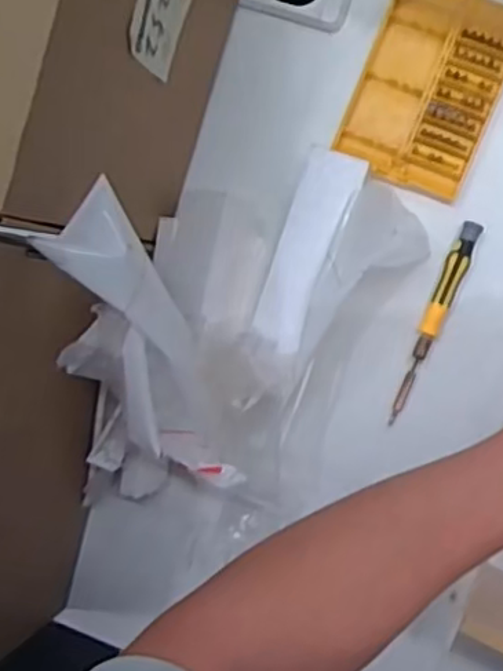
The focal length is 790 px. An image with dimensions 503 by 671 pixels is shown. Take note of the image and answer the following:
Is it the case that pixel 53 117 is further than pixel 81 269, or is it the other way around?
pixel 81 269

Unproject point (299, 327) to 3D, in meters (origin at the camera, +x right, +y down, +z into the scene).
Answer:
(0.039, -0.007, 0.640)

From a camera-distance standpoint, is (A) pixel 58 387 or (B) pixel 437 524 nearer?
(B) pixel 437 524

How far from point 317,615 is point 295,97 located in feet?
1.505

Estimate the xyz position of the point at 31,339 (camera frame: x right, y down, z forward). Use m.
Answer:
(-0.150, 0.003, 0.546)

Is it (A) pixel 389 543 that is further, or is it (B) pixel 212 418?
(B) pixel 212 418

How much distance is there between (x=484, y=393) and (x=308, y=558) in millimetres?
344

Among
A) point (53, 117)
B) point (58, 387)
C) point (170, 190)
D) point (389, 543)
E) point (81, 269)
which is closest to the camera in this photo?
point (389, 543)

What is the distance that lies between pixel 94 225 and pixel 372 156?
26.1 cm

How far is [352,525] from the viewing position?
387 mm

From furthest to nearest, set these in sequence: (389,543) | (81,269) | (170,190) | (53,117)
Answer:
1. (170,190)
2. (81,269)
3. (53,117)
4. (389,543)

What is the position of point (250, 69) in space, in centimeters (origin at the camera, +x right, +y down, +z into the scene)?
(-0.1, -22.8, 68.3)

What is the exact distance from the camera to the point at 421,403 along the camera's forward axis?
26.35 inches

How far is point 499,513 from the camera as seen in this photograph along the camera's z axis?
16.48 inches

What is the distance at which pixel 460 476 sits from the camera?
422 mm

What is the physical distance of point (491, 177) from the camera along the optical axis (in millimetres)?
649

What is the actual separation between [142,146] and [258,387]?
0.203 meters

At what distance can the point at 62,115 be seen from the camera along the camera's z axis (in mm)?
473

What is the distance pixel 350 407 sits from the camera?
0.680 meters

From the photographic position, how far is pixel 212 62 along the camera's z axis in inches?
26.53

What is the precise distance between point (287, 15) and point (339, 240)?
0.658 ft

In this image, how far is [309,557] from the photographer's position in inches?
14.70

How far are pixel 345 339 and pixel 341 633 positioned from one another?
342mm
